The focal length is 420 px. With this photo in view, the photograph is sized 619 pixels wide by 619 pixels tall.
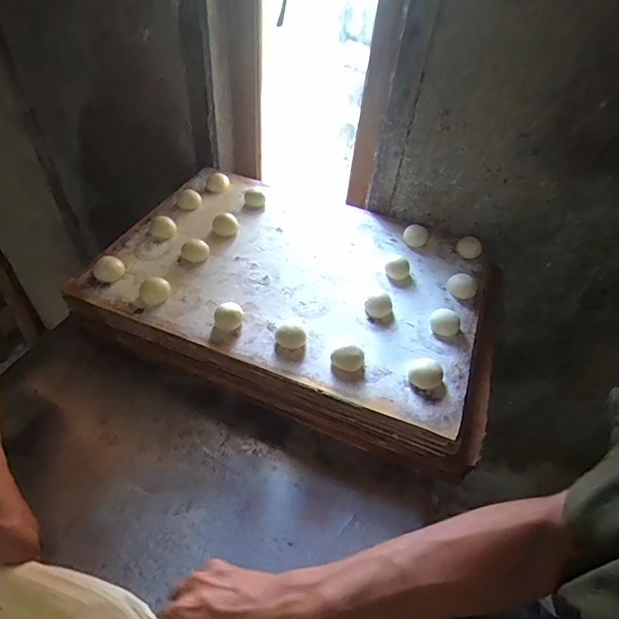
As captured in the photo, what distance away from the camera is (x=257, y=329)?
0.618 metres

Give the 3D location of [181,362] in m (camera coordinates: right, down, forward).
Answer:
(-0.191, 0.078, 0.632)

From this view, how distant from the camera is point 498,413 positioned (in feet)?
3.738

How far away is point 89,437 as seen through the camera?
57.5cm

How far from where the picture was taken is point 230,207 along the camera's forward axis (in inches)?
33.66

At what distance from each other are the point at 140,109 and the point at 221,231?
45.4 cm

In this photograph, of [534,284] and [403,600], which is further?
[534,284]

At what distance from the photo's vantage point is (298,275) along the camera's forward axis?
0.698m

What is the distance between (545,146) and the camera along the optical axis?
75.1cm

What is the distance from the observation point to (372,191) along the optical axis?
0.831 m

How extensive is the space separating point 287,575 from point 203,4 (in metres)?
0.893

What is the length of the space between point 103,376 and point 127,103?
68.4 centimetres

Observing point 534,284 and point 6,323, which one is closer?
point 534,284

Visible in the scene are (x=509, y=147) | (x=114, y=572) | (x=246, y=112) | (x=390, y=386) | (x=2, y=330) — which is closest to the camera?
(x=114, y=572)

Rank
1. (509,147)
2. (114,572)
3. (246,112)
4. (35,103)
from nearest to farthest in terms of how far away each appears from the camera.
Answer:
(114,572), (509,147), (246,112), (35,103)

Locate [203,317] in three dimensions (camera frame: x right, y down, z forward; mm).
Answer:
(-157, 12, 628)

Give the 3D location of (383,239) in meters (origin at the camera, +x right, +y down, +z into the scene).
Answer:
(0.137, -0.130, 0.789)

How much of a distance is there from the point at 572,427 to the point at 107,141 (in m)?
1.370

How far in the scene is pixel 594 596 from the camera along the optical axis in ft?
0.936

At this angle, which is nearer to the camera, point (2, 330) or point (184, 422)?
point (184, 422)

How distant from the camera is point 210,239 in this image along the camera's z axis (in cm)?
74.7

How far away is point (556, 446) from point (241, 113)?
1.135m

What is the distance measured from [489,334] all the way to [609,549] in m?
0.679
